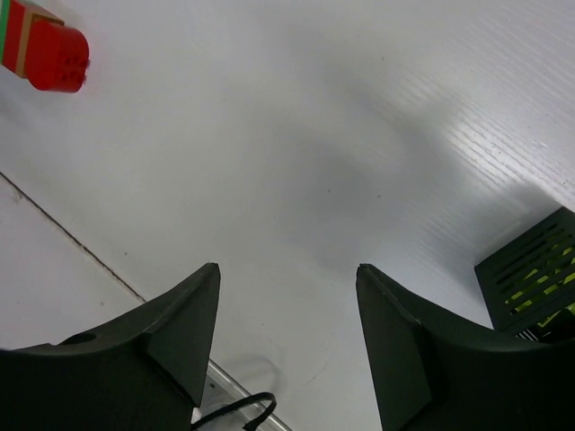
How far is it from the fingertips to the black basket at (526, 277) in centimeters? Leave out the unit.
Answer:
16.0
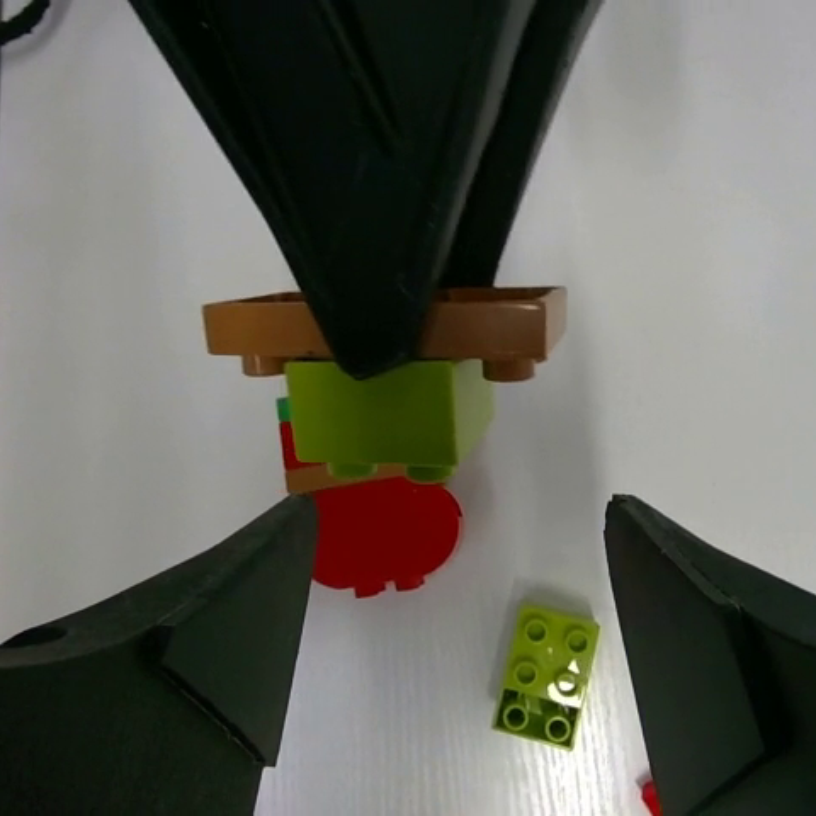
How far is it from the fingertips to the green lego brick at (548, 672) in centimeters? Leave out the unit.
Answer:
13.1
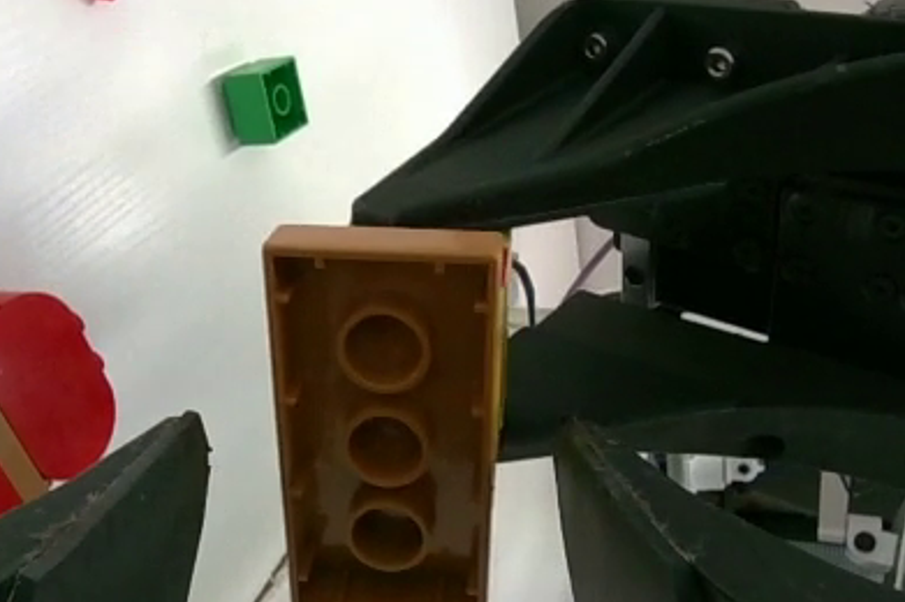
How far is it from the fingertips to the green brick at (262, 91) in centimeters? Leave out the unit.
Answer:
27.6
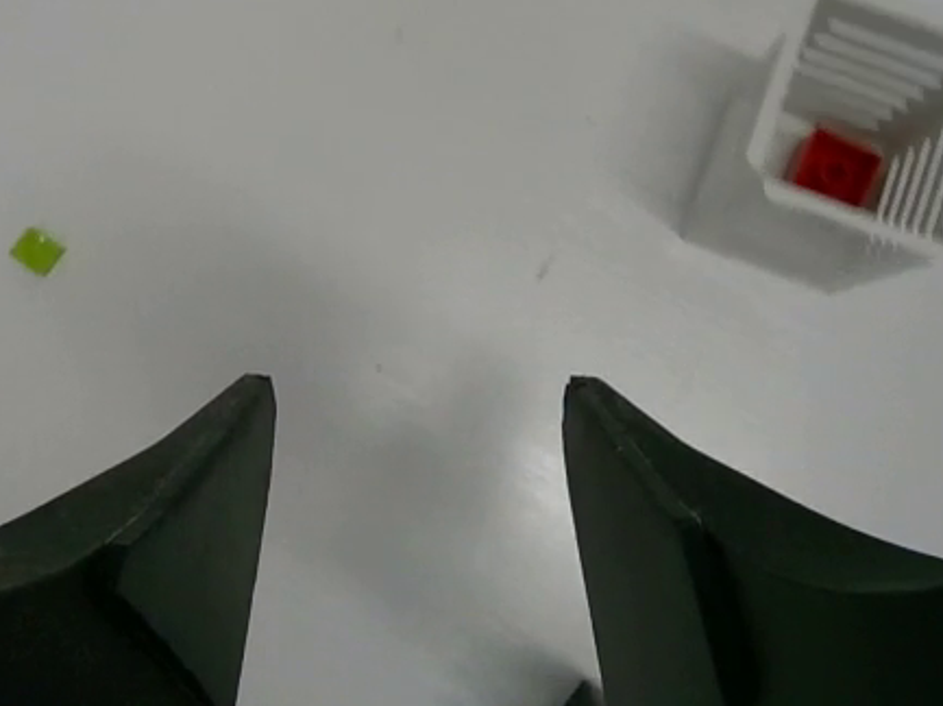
How far is it from the fingertips to the white slatted container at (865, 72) in centimeters? Leave out the unit.
Answer:
27.7
